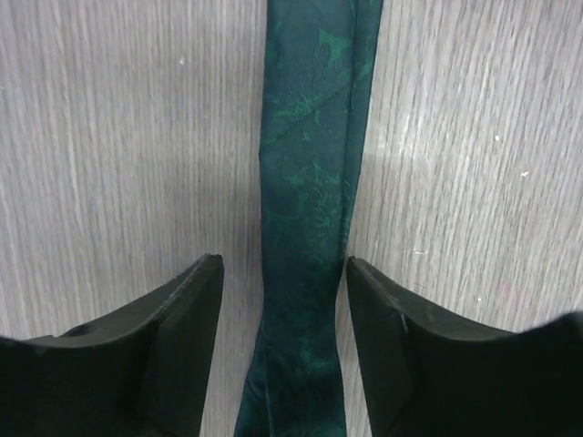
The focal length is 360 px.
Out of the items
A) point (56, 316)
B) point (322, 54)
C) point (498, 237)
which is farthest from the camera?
point (56, 316)

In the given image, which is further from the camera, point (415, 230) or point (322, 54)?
point (415, 230)

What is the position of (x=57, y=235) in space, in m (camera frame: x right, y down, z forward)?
(-0.108, 0.007, 0.163)

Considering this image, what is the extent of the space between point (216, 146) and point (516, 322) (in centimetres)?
15.0

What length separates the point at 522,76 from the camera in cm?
13.1

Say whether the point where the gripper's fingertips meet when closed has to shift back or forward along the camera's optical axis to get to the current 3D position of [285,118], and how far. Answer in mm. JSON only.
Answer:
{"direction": "back", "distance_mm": 19}

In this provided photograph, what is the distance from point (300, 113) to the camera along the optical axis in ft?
0.43

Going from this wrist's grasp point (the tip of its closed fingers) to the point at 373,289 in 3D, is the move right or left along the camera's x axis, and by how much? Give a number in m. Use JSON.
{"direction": "right", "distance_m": 0.027}

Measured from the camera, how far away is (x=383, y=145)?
141 millimetres

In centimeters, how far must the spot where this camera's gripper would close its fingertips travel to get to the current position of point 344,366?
6.1

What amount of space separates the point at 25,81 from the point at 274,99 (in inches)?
4.16

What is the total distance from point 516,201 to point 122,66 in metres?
0.17

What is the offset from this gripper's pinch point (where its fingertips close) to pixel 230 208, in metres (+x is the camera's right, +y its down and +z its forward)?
(-0.023, -0.024, 0.004)

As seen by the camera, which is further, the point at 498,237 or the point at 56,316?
the point at 56,316

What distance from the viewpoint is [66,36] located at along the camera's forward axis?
14.0cm

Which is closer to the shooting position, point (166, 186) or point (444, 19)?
point (444, 19)

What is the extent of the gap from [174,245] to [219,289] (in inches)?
1.27

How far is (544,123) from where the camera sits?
5.29 inches

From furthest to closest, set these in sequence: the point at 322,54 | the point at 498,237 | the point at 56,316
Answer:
1. the point at 56,316
2. the point at 498,237
3. the point at 322,54

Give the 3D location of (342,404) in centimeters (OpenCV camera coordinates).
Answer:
(2.1, 7.8, 15.0)

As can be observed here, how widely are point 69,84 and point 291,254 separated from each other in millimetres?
114

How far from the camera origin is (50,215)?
161 mm

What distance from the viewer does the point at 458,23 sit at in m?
0.13

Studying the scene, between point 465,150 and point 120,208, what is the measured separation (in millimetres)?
146

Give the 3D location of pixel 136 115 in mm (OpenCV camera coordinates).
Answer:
(-64, -43, 146)

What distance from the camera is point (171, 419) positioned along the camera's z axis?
0.09m

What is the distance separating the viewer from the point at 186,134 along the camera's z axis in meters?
0.15
